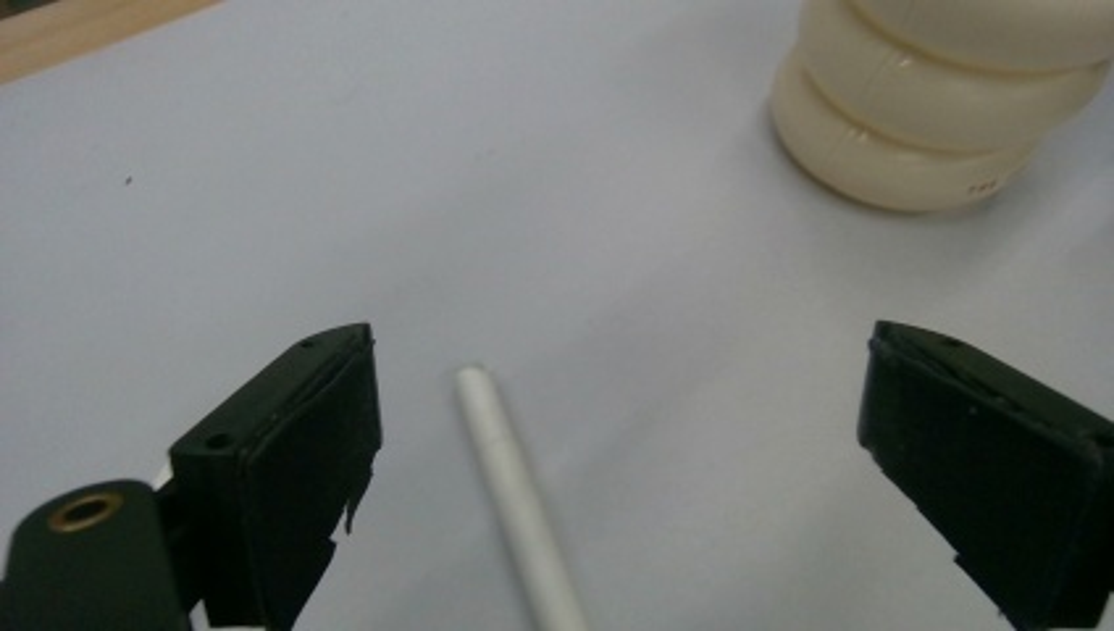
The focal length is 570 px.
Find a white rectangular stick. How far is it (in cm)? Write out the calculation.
Position in the image: (542, 571)
Endpoints: (498, 509), (537, 494)
Size in the image = √((537 − 498)² + (509 − 494)²) = 42 px
Actual size ≈ 1.3 cm
Depth = focal length × actual size ÷ size in the image = 570 × 1.3 ÷ 42 = 17.6 cm
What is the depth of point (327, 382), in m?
0.077
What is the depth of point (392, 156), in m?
0.247
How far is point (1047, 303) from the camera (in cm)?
21.1
